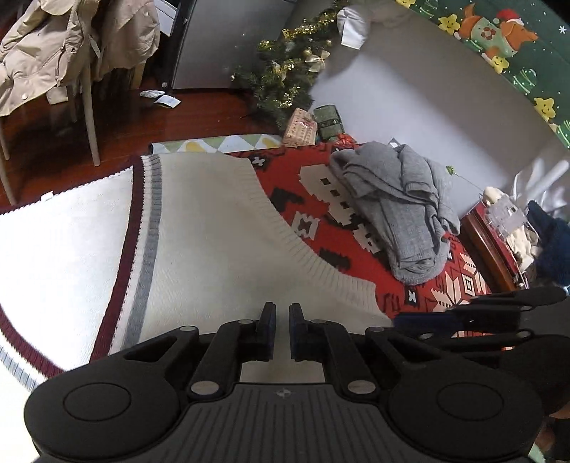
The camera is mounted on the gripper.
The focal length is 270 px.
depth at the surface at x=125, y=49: 516 millimetres
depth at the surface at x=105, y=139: 786 millimetres
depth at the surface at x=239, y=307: 165 millimetres
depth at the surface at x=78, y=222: 146 millimetres
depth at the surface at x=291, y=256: 207 millimetres
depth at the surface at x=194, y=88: 1180 millimetres
